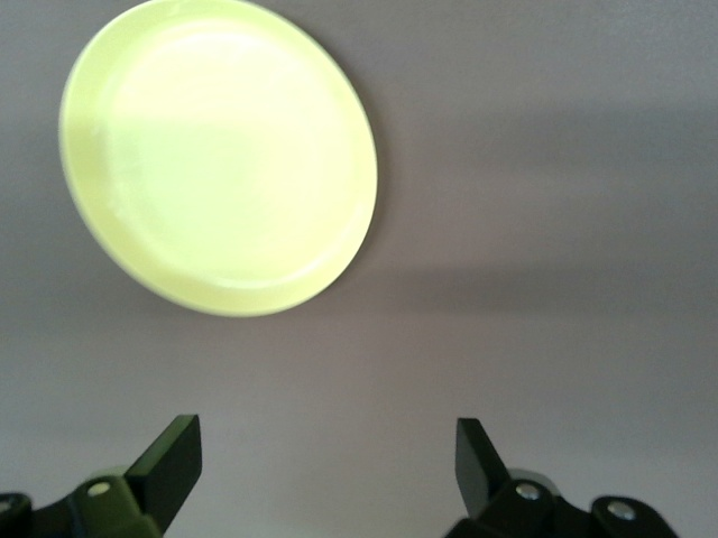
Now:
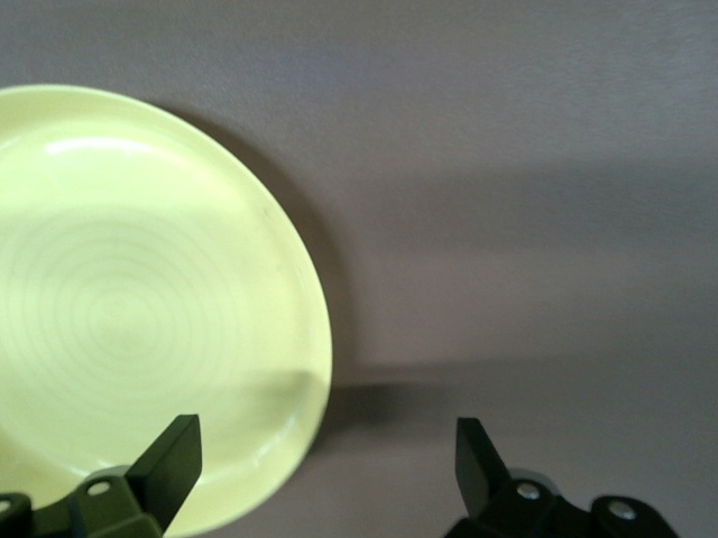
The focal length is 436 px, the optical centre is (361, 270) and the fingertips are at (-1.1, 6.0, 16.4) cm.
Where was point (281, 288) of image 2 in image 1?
[346, 161]
